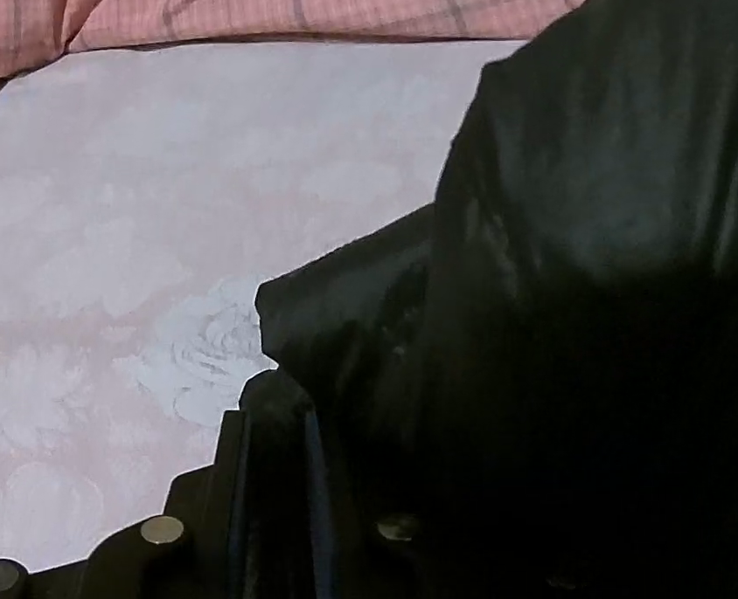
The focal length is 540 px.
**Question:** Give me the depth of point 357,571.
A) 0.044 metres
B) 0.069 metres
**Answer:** B

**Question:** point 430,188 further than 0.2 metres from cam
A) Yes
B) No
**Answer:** A

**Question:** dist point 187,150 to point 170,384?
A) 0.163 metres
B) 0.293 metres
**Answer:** A

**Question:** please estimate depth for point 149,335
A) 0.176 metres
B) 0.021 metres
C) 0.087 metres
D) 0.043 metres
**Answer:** A

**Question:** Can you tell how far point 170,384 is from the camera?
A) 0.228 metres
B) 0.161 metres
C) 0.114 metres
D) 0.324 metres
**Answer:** B

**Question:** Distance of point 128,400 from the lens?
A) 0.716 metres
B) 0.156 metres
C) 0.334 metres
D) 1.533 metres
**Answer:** B

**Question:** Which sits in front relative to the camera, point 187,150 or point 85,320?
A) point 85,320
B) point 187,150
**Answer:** A

